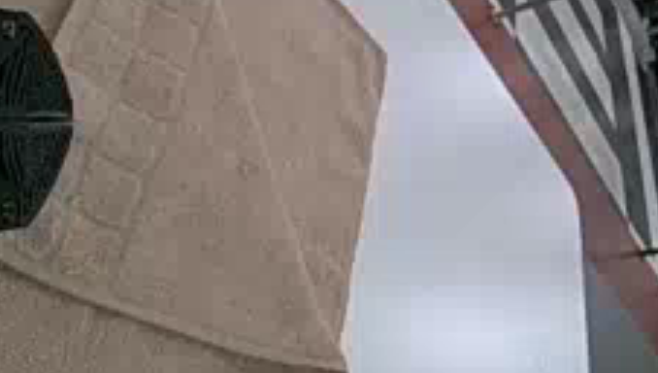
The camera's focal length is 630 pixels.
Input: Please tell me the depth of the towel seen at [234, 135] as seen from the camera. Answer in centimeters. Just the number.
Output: 34.7
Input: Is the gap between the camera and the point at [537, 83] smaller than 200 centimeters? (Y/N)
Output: N
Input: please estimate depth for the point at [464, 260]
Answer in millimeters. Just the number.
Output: 601
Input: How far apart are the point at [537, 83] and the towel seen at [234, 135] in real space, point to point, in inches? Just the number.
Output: 155.8
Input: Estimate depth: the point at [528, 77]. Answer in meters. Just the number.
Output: 3.887
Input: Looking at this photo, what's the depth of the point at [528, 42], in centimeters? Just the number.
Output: 405.7
